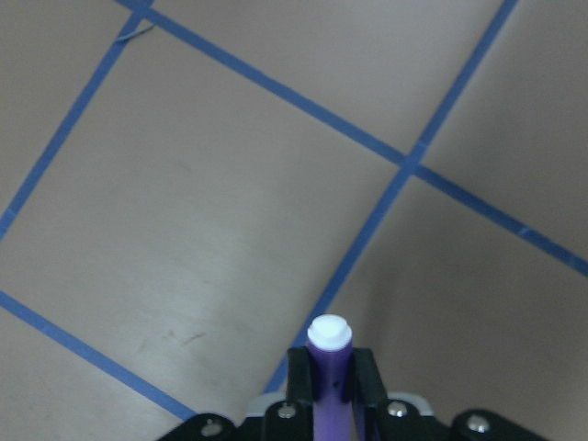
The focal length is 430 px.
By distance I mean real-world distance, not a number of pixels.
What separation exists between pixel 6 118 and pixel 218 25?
0.603 feet

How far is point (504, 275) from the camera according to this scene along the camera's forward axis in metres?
0.34

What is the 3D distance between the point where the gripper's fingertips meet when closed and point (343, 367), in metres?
0.02

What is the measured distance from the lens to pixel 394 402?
0.12 metres

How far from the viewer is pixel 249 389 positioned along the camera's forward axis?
327 millimetres

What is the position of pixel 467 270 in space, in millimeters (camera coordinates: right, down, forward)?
(135, 38, 337)

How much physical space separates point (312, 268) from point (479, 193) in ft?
0.48

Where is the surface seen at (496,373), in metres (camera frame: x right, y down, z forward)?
(0.155, 0.117, 0.330)

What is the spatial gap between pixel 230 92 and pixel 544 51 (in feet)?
0.87

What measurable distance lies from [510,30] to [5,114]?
419 mm

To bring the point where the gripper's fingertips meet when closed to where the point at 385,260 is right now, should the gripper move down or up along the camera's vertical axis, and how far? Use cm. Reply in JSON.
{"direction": "up", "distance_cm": 2.7}

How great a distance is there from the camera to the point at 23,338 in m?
0.33

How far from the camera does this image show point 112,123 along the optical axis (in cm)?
34.1

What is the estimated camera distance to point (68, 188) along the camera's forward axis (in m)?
0.34

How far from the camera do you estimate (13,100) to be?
33.8 centimetres

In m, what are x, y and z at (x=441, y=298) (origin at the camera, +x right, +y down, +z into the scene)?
(0.114, 0.060, 0.335)

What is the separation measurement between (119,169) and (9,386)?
0.612ft

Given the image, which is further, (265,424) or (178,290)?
(178,290)

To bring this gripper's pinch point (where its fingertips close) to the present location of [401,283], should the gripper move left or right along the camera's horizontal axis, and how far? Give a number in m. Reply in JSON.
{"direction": "right", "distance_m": 0.071}

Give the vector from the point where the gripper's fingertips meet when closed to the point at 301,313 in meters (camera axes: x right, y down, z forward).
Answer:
(-0.008, 0.014, 0.173)

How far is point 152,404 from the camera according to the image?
32.5 centimetres

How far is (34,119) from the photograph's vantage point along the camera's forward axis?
33.8cm

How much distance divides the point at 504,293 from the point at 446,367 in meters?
0.07

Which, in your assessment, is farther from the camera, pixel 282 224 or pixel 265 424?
pixel 282 224

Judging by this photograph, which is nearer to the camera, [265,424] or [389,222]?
[265,424]
